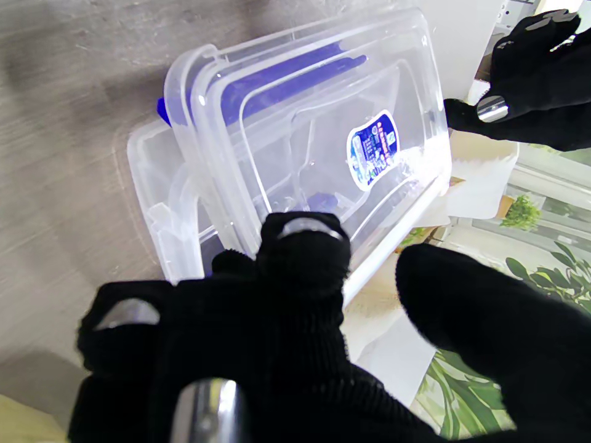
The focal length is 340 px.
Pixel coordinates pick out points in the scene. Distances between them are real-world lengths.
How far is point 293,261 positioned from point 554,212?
0.890 m

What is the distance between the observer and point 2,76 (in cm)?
12.1

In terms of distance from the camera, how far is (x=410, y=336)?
0.524m

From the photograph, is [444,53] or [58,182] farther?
[444,53]

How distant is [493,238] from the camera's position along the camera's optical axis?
2.291 ft

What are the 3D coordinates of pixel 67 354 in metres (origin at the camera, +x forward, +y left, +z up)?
(0.218, 0.157, -0.092)

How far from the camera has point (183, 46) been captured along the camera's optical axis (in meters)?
0.178

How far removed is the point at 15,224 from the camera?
151mm

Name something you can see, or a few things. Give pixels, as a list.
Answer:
- lid (310,123)

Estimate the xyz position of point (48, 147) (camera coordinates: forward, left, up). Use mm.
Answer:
(147, 115, 35)

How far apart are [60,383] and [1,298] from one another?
0.098 meters

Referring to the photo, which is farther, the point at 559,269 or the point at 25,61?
the point at 559,269

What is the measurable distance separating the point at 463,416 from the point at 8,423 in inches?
18.43

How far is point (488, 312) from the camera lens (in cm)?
7.2

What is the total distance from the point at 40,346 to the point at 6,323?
0.112ft

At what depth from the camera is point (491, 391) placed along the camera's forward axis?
45.8 cm

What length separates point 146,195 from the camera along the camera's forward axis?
8.01 inches

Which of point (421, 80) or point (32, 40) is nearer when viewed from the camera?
point (32, 40)
